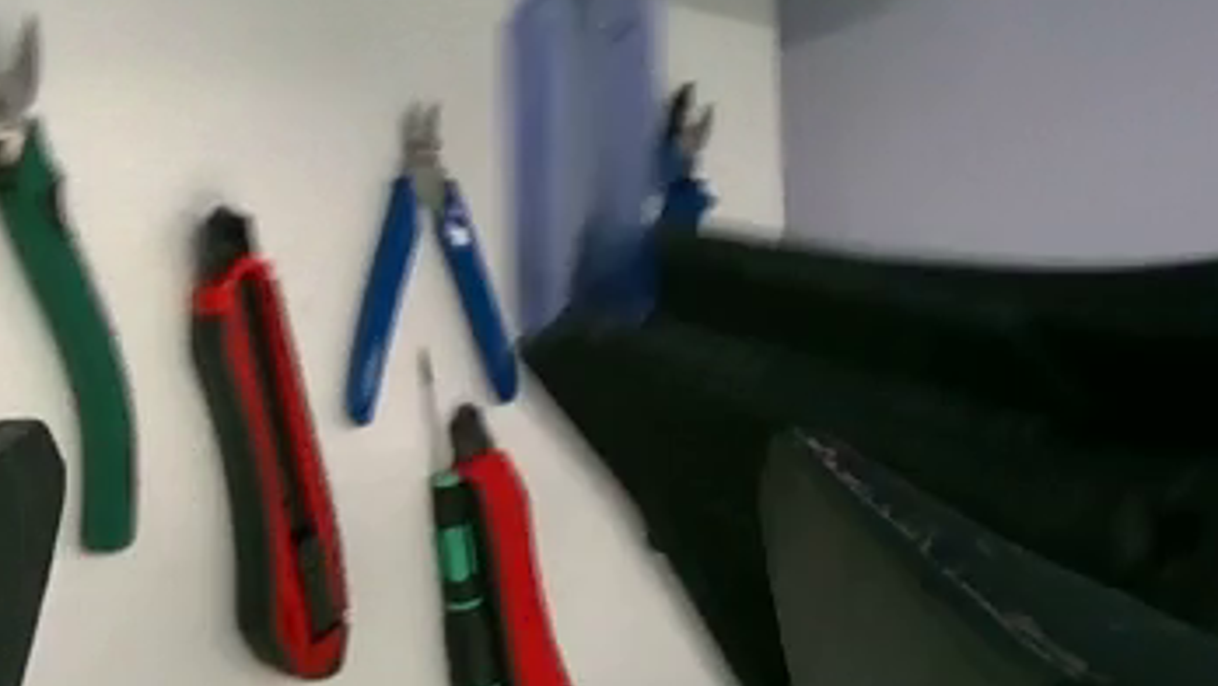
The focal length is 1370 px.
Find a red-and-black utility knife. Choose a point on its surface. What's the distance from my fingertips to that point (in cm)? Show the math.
Where the fingertips would meet: pixel (407, 457), depth ~ 14.9 cm
Red-and-black utility knife: pixel (243, 341), depth ~ 41.7 cm
Ahead = object depth - fingertip depth = 41.7 - 14.9 = 26.8 cm
Right of the fingertips ~ -6.0 cm
Down from the fingertips ~ -0.5 cm
Distance = sqrt(ahead**2 + right**2 + down**2) = sqrt(26.8**2 + (-6.0)**2 + (-0.5)**2) = 27.5 cm
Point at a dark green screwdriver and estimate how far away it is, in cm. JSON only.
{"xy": [467, 631], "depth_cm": 51.8}
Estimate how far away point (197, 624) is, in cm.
42.2
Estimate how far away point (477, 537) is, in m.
0.519
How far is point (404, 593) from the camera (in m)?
0.501
